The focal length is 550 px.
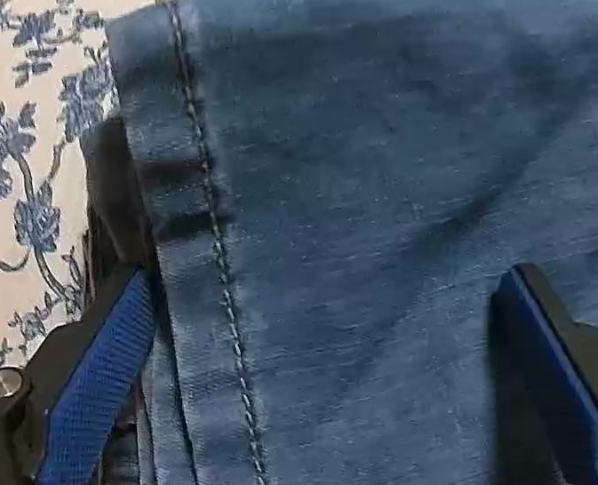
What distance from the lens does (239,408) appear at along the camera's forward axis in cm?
10.6

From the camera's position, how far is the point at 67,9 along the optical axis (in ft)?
0.676

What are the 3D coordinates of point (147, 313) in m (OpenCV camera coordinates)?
(-0.032, 0.016, 0.112)

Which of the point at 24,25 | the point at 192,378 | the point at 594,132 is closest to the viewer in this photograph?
the point at 192,378

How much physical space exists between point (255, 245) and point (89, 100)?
0.104m

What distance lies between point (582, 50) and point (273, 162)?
93 mm

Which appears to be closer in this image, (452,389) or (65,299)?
(452,389)

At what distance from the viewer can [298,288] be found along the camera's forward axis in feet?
0.374

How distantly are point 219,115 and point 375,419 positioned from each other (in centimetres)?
7.3

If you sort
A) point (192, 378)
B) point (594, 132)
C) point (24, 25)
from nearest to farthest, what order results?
point (192, 378) → point (594, 132) → point (24, 25)

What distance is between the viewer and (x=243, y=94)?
0.120 meters

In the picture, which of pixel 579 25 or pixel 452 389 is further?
pixel 579 25

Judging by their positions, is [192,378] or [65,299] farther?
[65,299]

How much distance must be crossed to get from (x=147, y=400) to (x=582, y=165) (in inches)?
4.69

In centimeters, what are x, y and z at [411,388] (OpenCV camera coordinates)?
(2.3, 3.1, 10.9)

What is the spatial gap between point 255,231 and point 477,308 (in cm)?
5.1

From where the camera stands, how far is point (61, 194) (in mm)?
161

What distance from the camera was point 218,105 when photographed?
118mm

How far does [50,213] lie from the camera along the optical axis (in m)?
0.158

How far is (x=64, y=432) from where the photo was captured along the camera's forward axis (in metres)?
0.075

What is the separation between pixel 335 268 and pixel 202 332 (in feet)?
0.101

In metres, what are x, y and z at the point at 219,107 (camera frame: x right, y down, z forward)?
(-0.018, -0.030, 0.118)

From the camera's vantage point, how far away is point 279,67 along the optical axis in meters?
0.122
